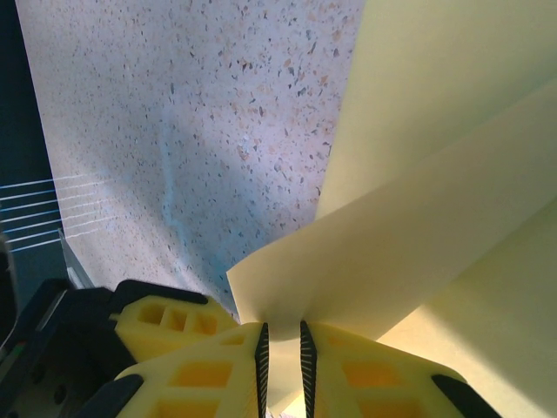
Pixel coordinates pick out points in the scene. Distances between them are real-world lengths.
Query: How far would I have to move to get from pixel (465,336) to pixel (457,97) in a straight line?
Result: 6 cm
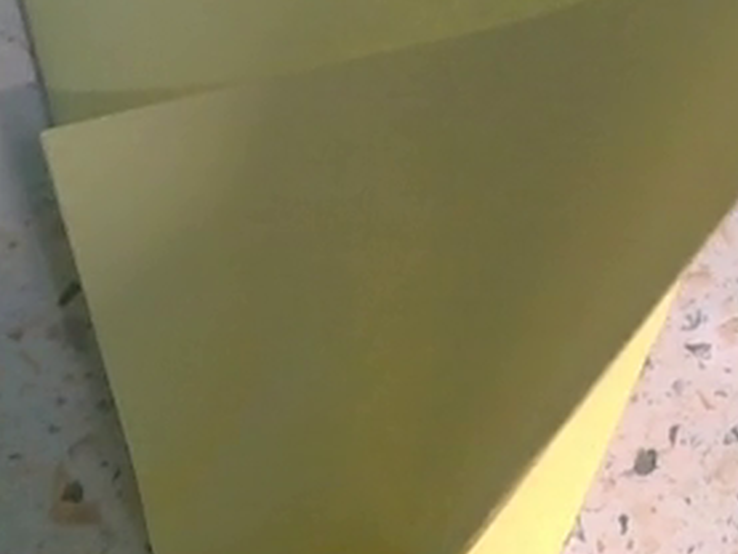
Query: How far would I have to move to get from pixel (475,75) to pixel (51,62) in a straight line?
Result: 4 cm
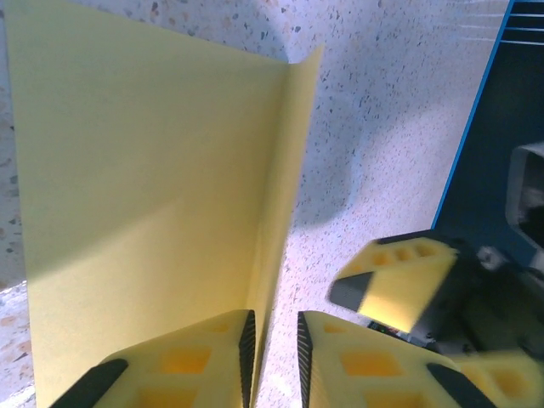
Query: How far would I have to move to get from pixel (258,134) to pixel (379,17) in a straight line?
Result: 11 cm
